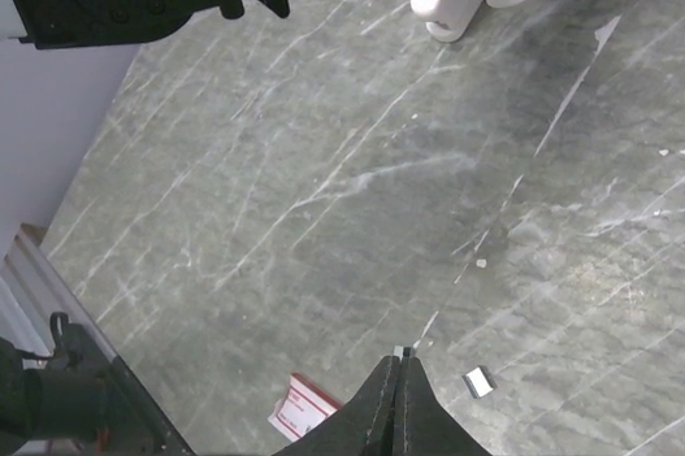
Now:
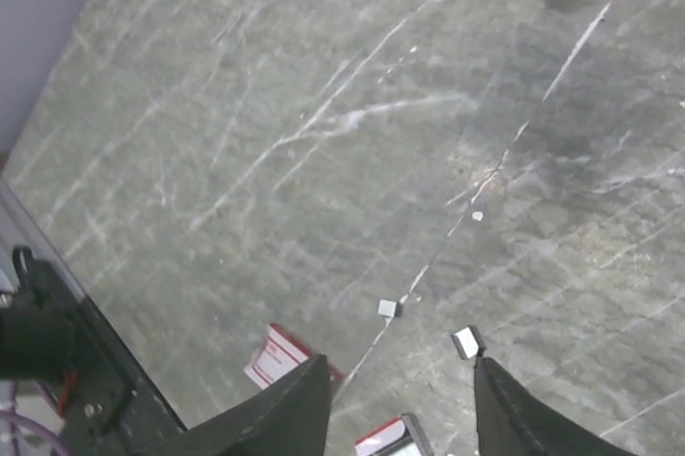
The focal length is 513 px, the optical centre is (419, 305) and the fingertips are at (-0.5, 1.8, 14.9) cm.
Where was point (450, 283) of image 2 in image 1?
[459, 327]
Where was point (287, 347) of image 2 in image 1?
[309, 395]
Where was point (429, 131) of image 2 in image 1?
[433, 188]
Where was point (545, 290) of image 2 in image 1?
[548, 328]
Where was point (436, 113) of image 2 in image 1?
[438, 172]
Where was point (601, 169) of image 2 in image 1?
[592, 214]
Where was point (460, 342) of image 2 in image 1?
[471, 381]
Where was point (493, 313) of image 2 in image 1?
[501, 353]
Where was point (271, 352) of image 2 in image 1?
[293, 401]
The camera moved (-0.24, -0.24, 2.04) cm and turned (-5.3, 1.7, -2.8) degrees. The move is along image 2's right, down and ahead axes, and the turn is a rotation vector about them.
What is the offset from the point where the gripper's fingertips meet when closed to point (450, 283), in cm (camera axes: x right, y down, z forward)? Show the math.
Match in image 1: (459, 327)
Lens distortion: small
Without the rotation = (459, 327) rotated by (5.3, -1.7, 2.8) degrees = (444, 281)
Parallax in x = 444 - 450 = -6 px, too small to triangulate
Depth by eye: about 30.7 cm
Right of the camera = (x - centre x) * depth / focal length = (450 - 419) * 30.7 / 513 = 1.9 cm
Down from the camera = (y - centre y) * depth / focal length = (283 - 305) * 30.7 / 513 = -1.3 cm
Offset = (right, down, depth) - fingertips = (1.9, -1.3, 30.7) - (-0.5, 1.8, 14.9) = (2.4, -3.1, 15.8) cm
Is that point where the fingertips would close? no
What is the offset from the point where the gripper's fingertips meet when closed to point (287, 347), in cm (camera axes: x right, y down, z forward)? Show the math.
Match in image 1: (309, 395)
Lens distortion: small
Without the rotation = (309, 395) rotated by (5.3, -1.7, 2.8) degrees = (291, 341)
Parallax in y = 341 - 347 = -6 px, too small to triangulate
Depth by eye: about 34.2 cm
Right of the camera = (x - centre x) * depth / focal length = (287 - 419) * 34.2 / 513 = -8.8 cm
Down from the camera = (y - centre y) * depth / focal length = (347 - 305) * 34.2 / 513 = 2.8 cm
Offset = (right, down, depth) - fingertips = (-8.8, 2.8, 34.2) - (-0.5, 1.8, 14.9) = (-8.3, 1.0, 19.3) cm
Is that point where the fingertips would close? no
